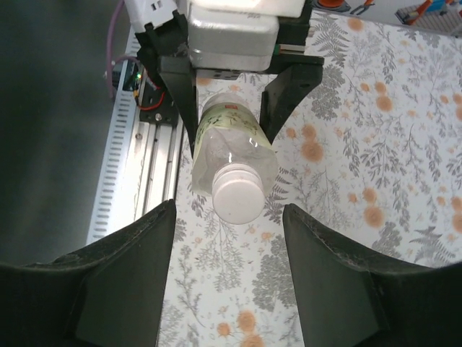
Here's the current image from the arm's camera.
Can you tell how far the white cap at <237, 199> is from the camera? A rough figure will do. Tell me briefly.
Answer:
0.16 m.
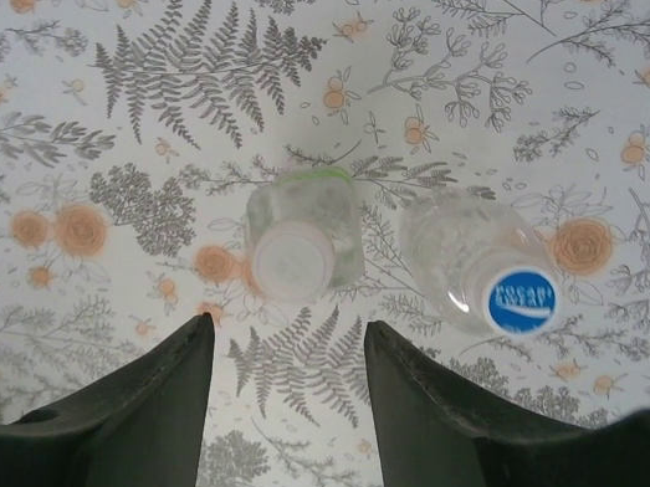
Can you tell how far the round white cap at <292, 263> is from the camera? A rough figure will do. Tell me briefly.
Answer:
0.19 m.
